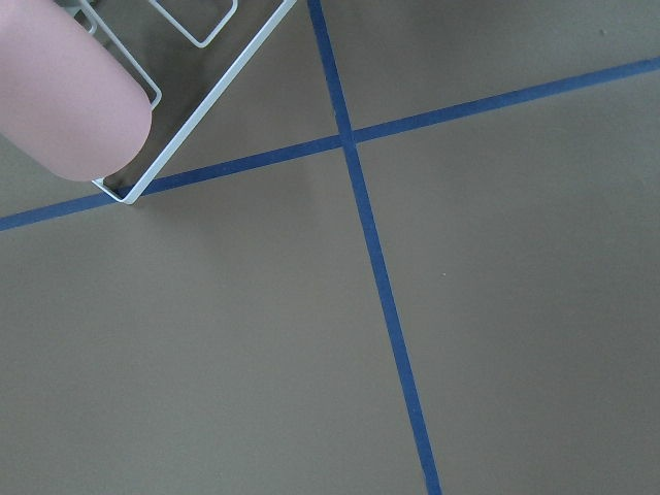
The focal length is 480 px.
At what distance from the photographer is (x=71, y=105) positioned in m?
0.256

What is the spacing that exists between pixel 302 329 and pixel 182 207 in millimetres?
130

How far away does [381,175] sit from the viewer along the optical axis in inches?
14.20

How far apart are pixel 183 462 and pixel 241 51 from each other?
313mm

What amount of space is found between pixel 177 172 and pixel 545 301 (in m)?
0.292

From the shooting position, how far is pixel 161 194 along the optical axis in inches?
14.31

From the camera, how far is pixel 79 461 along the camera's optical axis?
35.8 cm

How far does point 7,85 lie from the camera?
230 mm

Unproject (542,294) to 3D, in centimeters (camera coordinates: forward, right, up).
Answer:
(35.5, 15.8, -3.3)

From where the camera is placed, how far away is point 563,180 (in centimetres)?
35.7

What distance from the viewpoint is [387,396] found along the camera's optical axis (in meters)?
0.354

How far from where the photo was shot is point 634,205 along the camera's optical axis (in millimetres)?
355

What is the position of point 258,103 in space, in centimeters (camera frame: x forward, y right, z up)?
(36.5, -5.5, 11.1)

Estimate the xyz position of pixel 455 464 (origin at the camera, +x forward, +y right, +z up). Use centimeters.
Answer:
(35.1, 9.2, -15.8)

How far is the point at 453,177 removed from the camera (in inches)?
14.15

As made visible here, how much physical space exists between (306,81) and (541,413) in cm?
30.3

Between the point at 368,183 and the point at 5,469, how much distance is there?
349 millimetres

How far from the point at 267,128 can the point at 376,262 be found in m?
0.131
